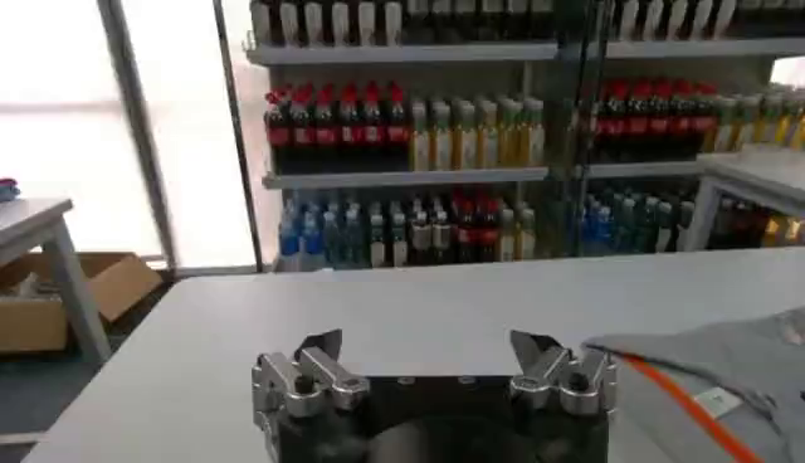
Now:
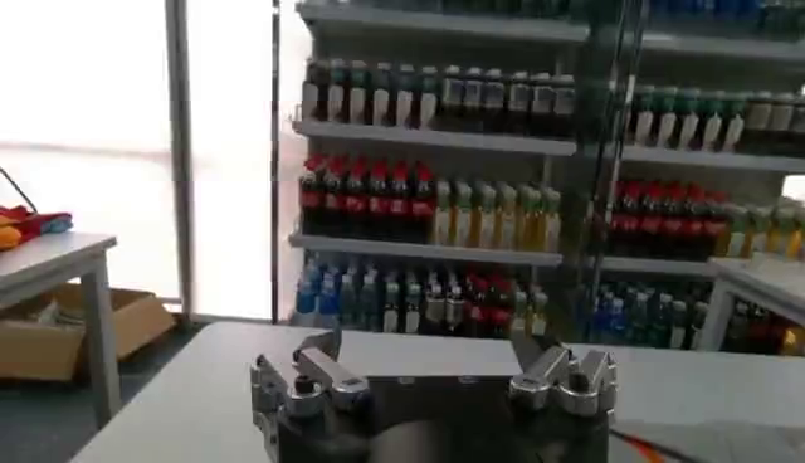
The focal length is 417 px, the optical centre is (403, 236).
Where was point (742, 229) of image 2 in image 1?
[730, 122]
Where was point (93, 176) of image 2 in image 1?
[39, 136]
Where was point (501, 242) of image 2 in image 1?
[484, 160]
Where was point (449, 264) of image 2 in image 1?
[433, 190]
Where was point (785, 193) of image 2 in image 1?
[774, 78]
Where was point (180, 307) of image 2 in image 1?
[165, 263]
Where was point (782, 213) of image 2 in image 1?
[771, 100]
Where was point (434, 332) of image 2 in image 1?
[423, 262]
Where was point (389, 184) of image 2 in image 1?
[360, 111]
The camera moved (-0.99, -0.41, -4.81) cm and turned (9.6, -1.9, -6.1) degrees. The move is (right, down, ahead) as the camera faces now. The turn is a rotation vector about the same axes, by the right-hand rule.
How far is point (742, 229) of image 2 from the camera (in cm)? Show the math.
In image 1: (730, 122)
Lens distortion: small
Without the rotation = (730, 122) rotated by (-9.6, 1.9, 6.1) degrees = (751, 228)
Disparity in x = 751 - 742 = 9 px, too small to triangulate
Depth by eye ≈ 136.4 cm
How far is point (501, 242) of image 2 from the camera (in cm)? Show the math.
In image 1: (484, 160)
Lens distortion: small
Without the rotation = (484, 160) rotated by (-9.6, 1.9, 6.1) degrees = (501, 240)
Disparity in y = 240 - 242 = -2 px, too small to triangulate
Depth by eye ≈ 136.1 cm
